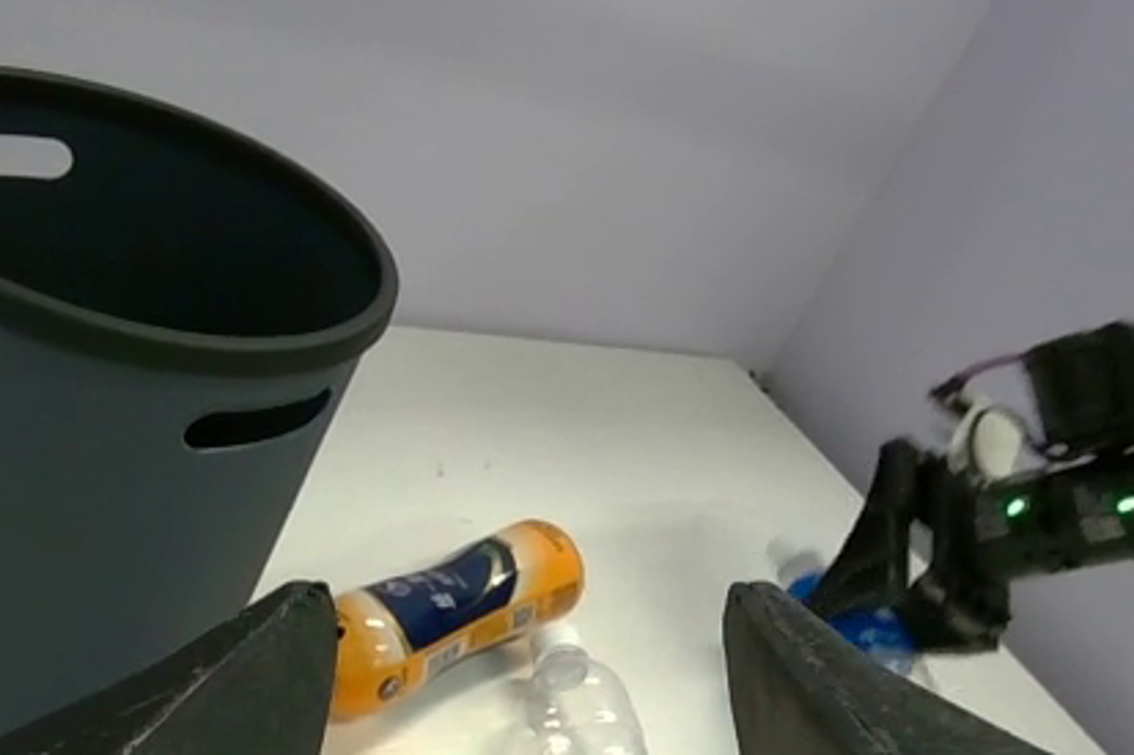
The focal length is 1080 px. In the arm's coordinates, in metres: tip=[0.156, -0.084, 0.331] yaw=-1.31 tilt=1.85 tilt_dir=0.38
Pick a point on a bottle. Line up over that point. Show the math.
Bottle: pixel (410, 624)
Where the gripper would land: below the image
Offset right in the image ≈ 0.038 m
Offset up in the image ≈ 0.294 m
Image right, in the arm's axes = (cos(yaw), sin(yaw)) = (cos(-1.31), sin(-1.31)) = (0.258, -0.966)
Image up, in the arm's axes = (-sin(yaw), cos(yaw)) = (0.966, 0.258)
Move = offset right · image right + offset up · image up = 0.038 · (0.258, -0.966) + 0.294 · (0.966, 0.258) = (0.294, 0.039) m
New position = tip + move = (0.156, -0.084) + (0.294, 0.039) = (0.450, -0.045) m
Distance to move = √(0.294² + 0.039²) = 0.297 m
Lined up already (within 0.02 m)? 0.297 ≥ 0.02, so no
